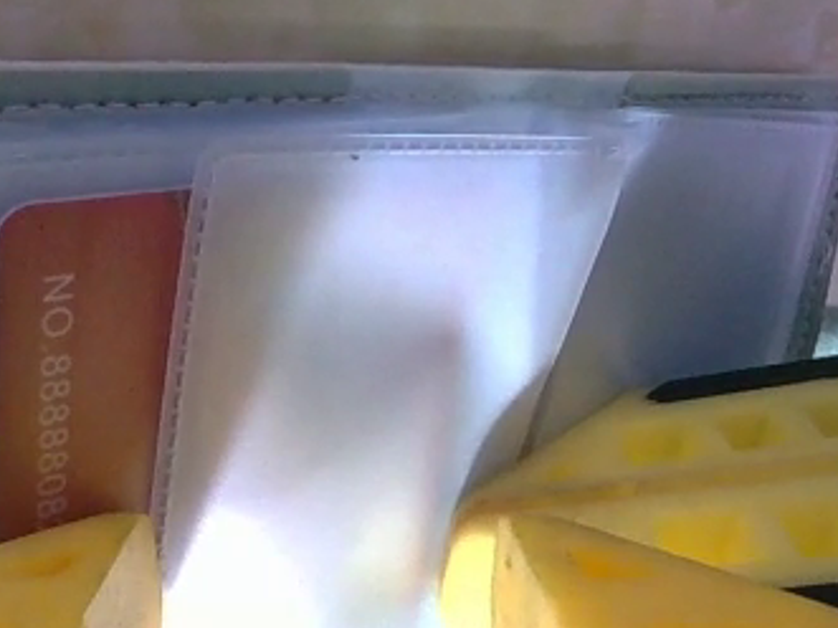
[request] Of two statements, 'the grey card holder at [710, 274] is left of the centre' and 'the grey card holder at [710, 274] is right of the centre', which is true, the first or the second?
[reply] the second
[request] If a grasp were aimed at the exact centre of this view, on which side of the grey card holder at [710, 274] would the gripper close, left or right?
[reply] left
